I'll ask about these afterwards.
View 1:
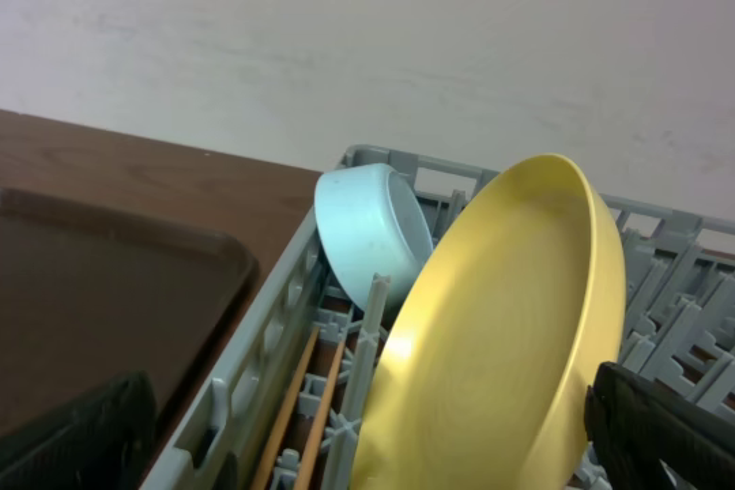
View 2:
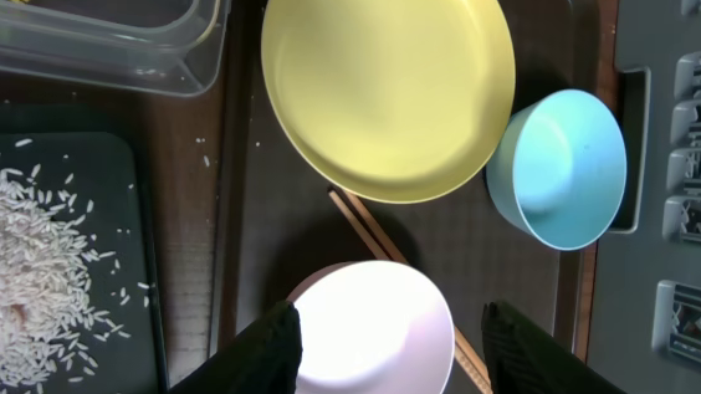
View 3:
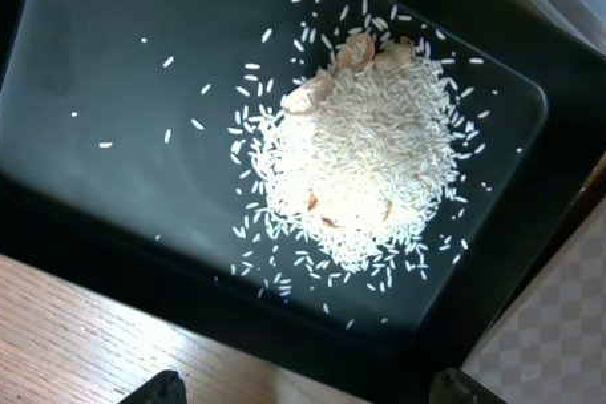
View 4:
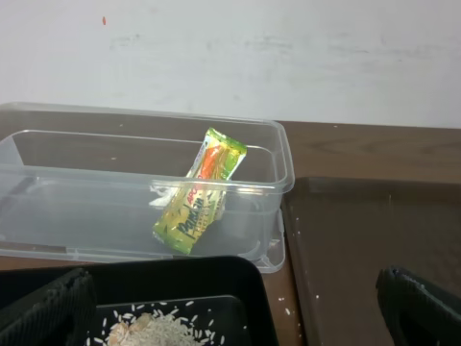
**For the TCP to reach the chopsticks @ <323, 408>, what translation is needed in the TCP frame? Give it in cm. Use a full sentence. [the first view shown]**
The fingertips will meet the chopsticks @ <323, 408> after a gripper-frame move of 2.6 centimetres to the left, 13.6 centimetres down and 13.4 centimetres forward.

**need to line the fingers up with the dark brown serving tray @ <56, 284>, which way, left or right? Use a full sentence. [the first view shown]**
Horizontally, the dark brown serving tray @ <56, 284> is offset from the gripper to the left.

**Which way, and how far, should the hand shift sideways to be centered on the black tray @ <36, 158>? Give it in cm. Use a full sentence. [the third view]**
For the fingers to line up with the black tray @ <36, 158>, the hand should shift 13.4 centimetres to the left.

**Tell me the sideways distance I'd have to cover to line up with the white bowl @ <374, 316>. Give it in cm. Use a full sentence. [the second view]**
The horizontal offset in the image from the tool tip to the white bowl @ <374, 316> is 0.9 centimetres to the left.

